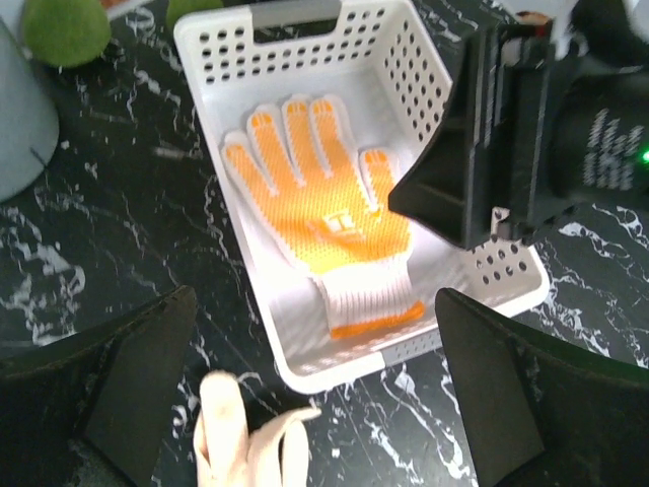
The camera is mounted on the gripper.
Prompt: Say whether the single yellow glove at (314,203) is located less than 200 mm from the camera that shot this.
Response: no

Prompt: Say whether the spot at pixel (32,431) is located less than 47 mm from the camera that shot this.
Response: no

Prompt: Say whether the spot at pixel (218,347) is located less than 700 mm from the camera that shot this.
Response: yes

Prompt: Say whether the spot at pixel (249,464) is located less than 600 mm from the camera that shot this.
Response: yes

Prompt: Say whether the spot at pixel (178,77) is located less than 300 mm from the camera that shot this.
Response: no

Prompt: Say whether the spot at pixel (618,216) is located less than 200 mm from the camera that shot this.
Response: no

